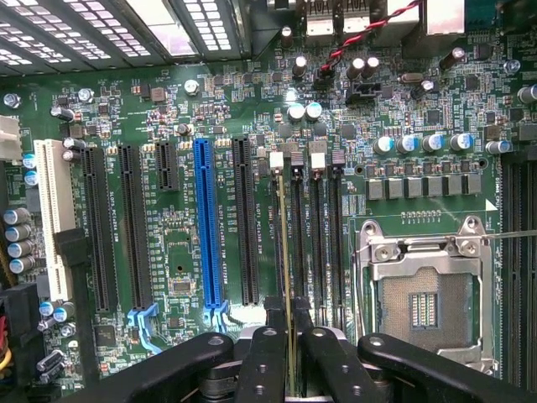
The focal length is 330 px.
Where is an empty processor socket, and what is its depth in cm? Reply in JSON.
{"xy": [424, 294], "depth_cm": 17.9}
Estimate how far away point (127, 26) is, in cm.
13.3
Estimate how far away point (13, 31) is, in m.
0.13
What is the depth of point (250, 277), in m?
0.18
